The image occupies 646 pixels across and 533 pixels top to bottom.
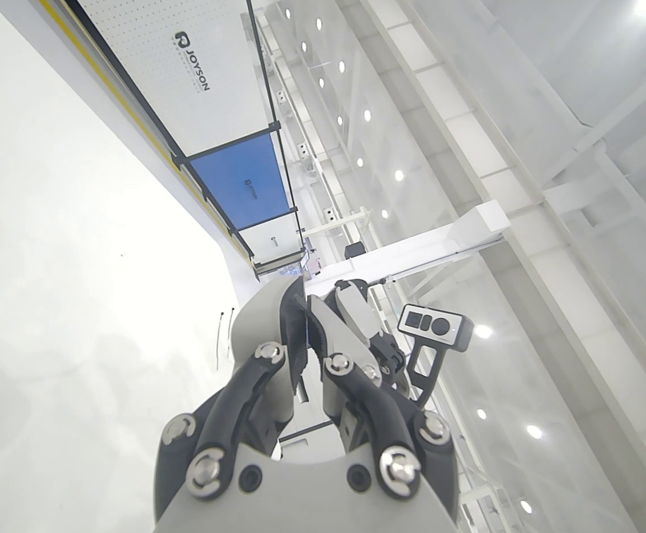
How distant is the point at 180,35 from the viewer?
1364mm

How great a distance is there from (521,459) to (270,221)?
14.642 ft

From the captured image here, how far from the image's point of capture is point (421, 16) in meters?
3.753

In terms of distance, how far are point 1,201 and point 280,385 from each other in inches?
9.87

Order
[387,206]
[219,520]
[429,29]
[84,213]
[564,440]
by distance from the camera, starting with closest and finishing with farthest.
[219,520] → [84,213] → [564,440] → [429,29] → [387,206]

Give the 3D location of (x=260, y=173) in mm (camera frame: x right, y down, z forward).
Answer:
(-550, -785, 2182)

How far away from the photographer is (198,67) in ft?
4.899

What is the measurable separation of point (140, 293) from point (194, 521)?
31.7 cm

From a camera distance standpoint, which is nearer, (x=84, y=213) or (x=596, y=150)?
(x=84, y=213)

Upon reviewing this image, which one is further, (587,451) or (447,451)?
(587,451)

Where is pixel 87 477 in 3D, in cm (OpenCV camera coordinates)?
(-17.0, 15.2, 15.8)

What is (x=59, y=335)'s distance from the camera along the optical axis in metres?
0.175

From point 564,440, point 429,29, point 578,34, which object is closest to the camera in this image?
point 578,34

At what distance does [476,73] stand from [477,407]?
444.8 centimetres

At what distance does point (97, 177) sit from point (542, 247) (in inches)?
139.28

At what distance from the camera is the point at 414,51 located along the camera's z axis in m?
3.738

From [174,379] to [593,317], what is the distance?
3.534 metres

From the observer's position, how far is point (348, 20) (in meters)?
4.371

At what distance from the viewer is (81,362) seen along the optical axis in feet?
0.608

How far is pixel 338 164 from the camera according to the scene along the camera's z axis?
534.0cm

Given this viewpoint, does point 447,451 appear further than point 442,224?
No

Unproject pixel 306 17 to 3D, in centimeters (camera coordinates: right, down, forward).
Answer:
(-37.3, -466.8, 512.1)

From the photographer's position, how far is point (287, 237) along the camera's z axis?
314.0cm
